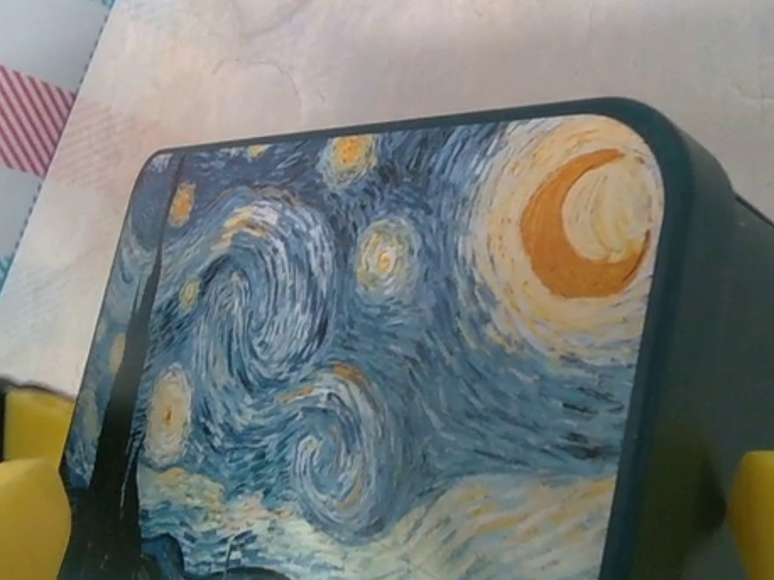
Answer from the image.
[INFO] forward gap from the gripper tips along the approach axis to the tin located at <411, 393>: 0.5 in.
